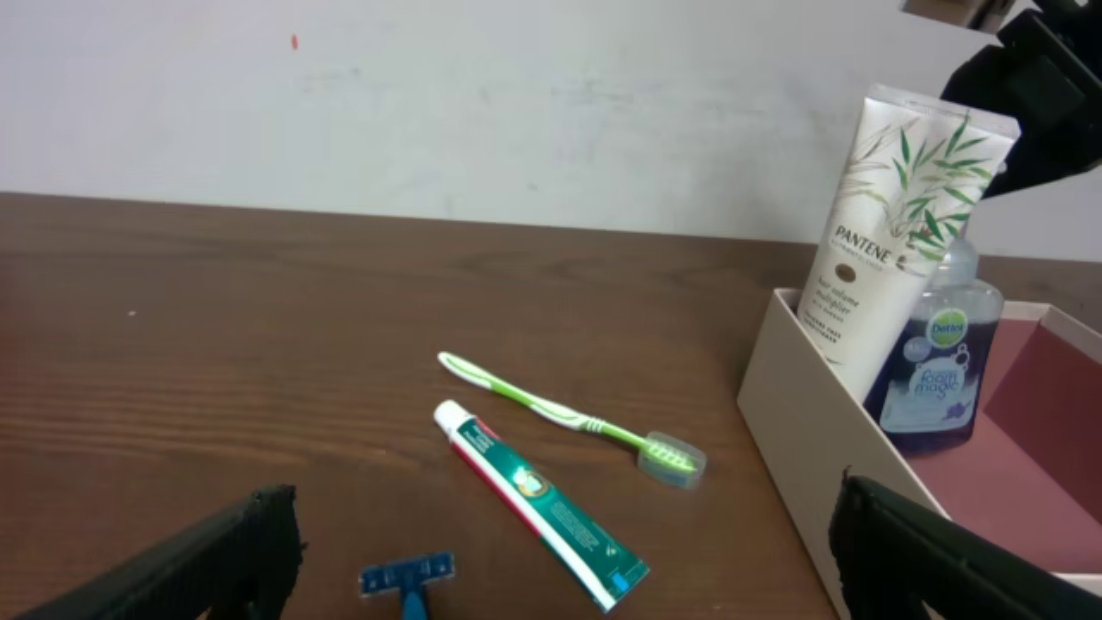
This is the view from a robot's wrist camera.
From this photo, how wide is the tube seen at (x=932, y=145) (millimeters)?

56 mm

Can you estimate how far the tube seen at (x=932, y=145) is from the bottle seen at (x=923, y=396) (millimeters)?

145 mm

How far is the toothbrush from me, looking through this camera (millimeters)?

320 mm

